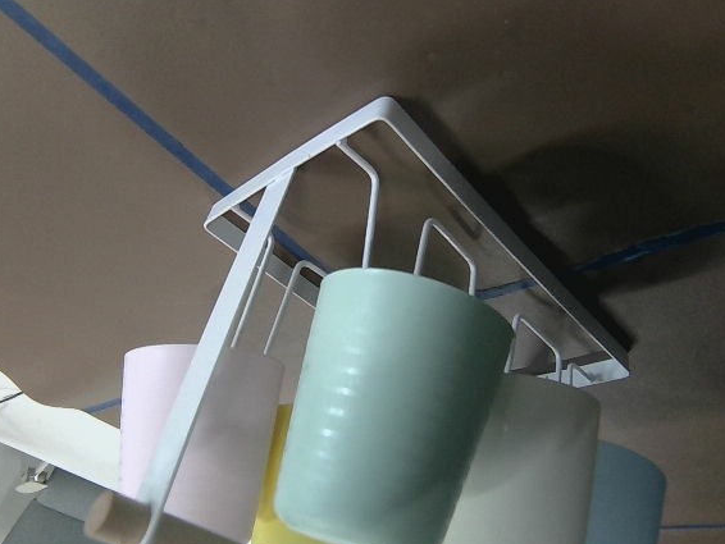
[request] Which one is more distant from the lens: the spot at pixel (489, 195) or the spot at pixel (501, 51)?
[reply] The spot at pixel (489, 195).
[request] Can you measure the spot at pixel (132, 122) to the spot at pixel (489, 195)? A rough figure will do. Don't use digits.
[reply] One hundred seventy-three millimetres.
[request] Which of the spot at pixel (583, 466) and the spot at pixel (653, 243) is at the greater distance from the camera?
[reply] The spot at pixel (653, 243).
[request] Say the depth of the spot at pixel (615, 65). A rough figure will do. Don't use digits.
[reply] Two hundred sixteen millimetres.
[request] Estimate the distance from the camera to the spot at pixel (132, 122). A rough figure will do. Don't use digits.
[reply] Two hundred eighty-seven millimetres.
[request] What is the distance between the camera and the spot at pixel (240, 9)? A rough figure will do. Don't use digits.
[reply] Two hundred twenty-nine millimetres.
